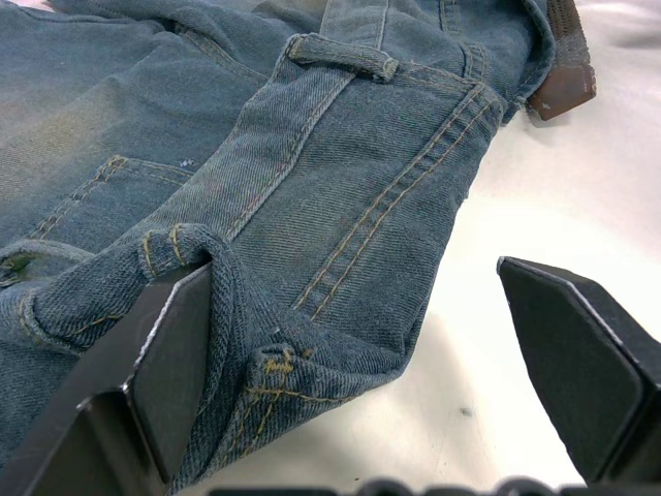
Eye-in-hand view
How much farther off is point (333, 151) than point (584, 434)?
=> 4.0 in
Which is further into the scene, point (568, 88) or point (113, 344)?
=> point (568, 88)
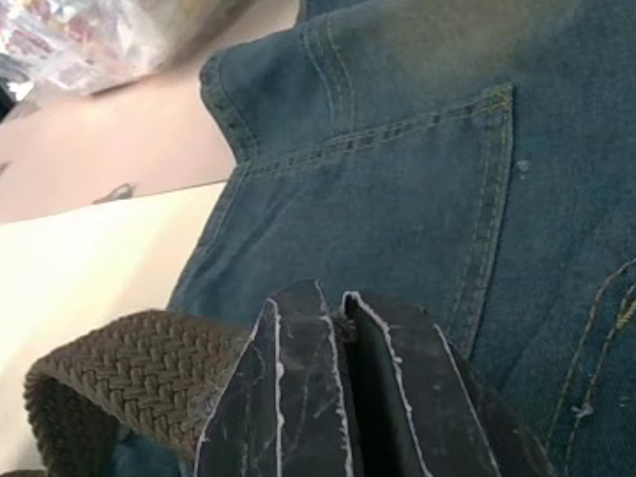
How much farther off is point (366, 80) than point (121, 461)?
=> 2.8 in
Which is further into the scene, point (408, 396) or point (380, 223)?
=> point (380, 223)
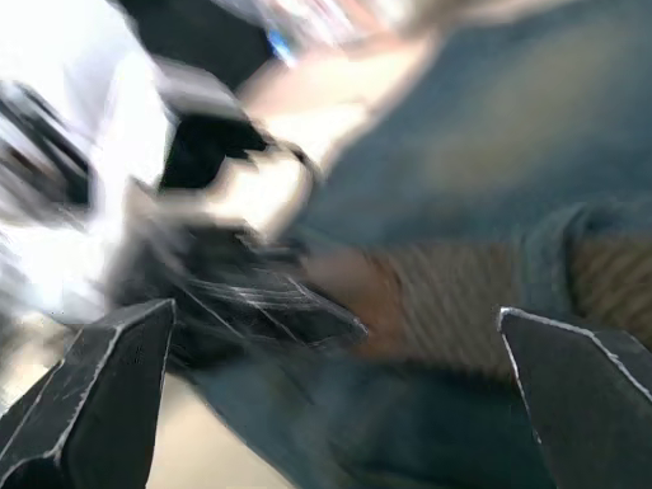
Which is further into the scene, point (71, 316) or point (622, 363)?
=> point (71, 316)
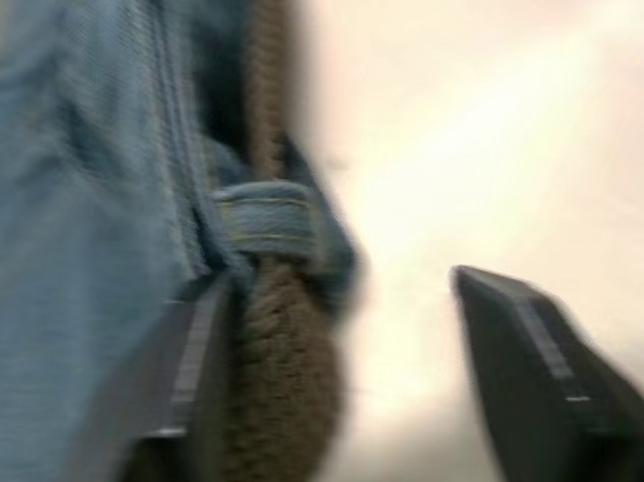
Which is further into the scene, point (353, 157) or point (577, 30)?
=> point (353, 157)
